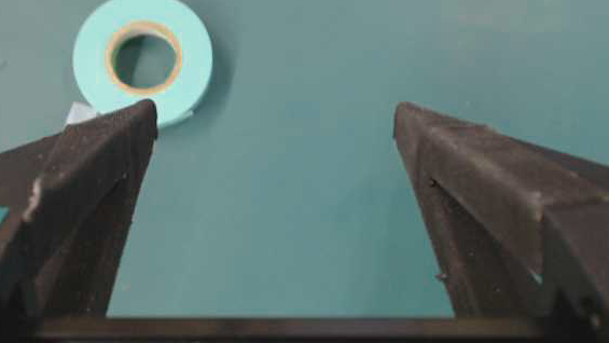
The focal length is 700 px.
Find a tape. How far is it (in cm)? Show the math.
Pixel: (133, 14)
Edge pixels: (77, 41), (210, 72)
Apparent size = √((210 - 77)² + (72 - 41)²) = 137 px
Physical size ≈ 5.4 cm
Distance = focal length · physical size / apparent size = 700 · 5.4 / 137 = 27.6 cm
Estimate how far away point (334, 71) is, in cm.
28.9
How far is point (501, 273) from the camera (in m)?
0.121
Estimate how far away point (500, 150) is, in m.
0.114
